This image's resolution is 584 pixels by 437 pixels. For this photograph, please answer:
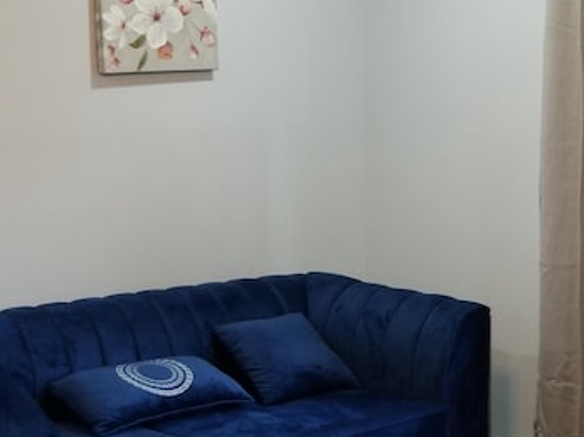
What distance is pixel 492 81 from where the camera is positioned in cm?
506

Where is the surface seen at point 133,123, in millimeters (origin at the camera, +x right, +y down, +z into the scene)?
(-520, -312, 4880)

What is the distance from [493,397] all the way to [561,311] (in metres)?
0.60

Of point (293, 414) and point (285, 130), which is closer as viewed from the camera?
point (293, 414)

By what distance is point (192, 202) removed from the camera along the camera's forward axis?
5050mm

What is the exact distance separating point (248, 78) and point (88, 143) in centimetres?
69

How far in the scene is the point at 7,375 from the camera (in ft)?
13.6

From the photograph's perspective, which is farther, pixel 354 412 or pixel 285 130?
pixel 285 130

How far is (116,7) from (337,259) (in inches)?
52.5

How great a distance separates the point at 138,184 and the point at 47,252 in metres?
0.41

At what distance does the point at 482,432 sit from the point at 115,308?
1.22m

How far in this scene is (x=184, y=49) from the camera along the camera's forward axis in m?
4.92

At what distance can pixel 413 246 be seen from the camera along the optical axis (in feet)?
17.7

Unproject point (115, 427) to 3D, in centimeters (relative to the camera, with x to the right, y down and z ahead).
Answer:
(-50, 59, 419)

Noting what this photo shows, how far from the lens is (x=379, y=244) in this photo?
552cm

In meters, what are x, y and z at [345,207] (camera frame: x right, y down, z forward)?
(0.20, -0.04, 5.49)

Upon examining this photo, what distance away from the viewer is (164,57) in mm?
4878

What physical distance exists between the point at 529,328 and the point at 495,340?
0.17 meters

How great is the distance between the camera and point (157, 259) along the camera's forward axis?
498cm

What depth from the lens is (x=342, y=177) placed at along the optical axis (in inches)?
215

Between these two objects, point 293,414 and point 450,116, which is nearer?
point 293,414
